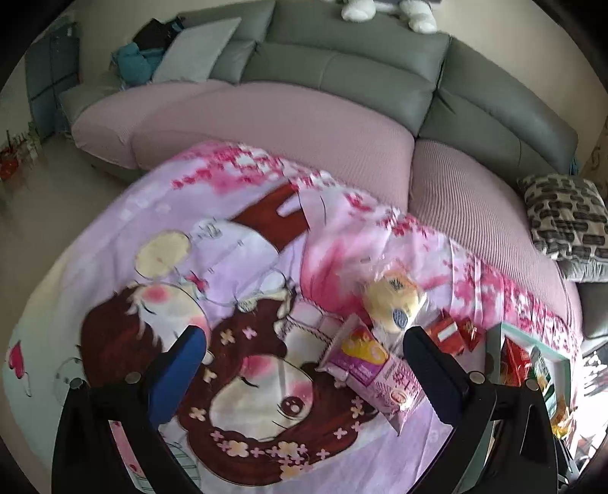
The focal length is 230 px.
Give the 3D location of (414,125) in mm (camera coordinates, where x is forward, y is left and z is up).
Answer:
(697, -421, 512)

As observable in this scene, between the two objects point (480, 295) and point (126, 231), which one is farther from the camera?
point (480, 295)

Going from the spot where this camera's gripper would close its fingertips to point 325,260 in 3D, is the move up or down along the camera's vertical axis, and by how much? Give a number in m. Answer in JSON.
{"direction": "up", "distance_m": 0.035}

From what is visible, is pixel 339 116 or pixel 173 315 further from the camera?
pixel 339 116

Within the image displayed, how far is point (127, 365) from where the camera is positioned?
0.499 feet

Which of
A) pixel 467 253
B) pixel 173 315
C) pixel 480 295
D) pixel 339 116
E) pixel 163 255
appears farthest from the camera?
pixel 339 116

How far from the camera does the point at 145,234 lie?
0.748ft

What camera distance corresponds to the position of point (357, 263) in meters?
0.26

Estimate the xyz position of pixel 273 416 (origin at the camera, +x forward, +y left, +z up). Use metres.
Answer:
(0.163, 0.024, -0.129)

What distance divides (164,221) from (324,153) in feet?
1.05

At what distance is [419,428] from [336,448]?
0.09 metres

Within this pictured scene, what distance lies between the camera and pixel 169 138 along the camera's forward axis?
18.10 inches

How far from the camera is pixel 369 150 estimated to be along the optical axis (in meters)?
0.47

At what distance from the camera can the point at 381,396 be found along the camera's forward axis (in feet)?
0.52

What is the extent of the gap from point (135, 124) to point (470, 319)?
3.101 ft

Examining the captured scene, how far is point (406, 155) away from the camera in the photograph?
0.56 meters

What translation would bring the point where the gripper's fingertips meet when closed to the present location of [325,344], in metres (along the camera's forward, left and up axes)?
(0.076, -0.021, -0.042)

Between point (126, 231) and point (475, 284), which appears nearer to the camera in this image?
point (126, 231)

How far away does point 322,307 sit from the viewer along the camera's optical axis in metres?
0.23

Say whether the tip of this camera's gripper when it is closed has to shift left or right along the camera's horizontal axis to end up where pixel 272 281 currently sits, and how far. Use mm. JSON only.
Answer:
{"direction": "left", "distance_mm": 30}

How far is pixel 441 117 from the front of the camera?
629 millimetres

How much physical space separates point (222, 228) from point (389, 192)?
31.2cm

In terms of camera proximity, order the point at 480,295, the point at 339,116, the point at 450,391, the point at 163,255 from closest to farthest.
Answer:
the point at 450,391, the point at 163,255, the point at 480,295, the point at 339,116

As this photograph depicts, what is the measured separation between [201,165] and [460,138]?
0.85 metres

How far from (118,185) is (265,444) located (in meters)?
1.13

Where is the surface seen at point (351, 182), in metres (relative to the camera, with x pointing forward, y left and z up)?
(0.384, -0.085, 0.137)

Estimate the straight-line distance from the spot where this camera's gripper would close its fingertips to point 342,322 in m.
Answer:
0.10
